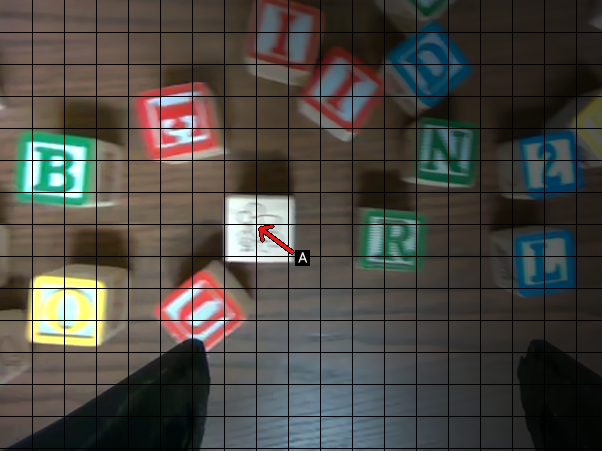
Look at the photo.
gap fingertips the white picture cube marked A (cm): 11.3
